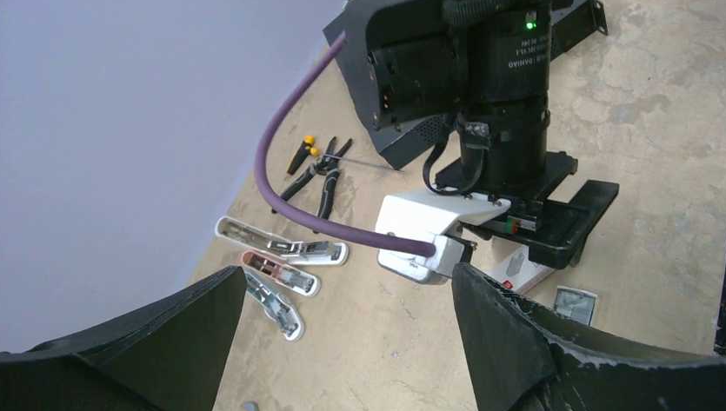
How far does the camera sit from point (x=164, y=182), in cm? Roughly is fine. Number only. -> 67
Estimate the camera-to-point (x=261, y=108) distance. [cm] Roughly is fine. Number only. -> 79
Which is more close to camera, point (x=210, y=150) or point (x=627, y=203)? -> point (x=627, y=203)
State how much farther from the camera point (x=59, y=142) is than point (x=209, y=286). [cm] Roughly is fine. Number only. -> 44
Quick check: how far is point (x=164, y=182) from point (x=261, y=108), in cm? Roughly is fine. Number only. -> 25
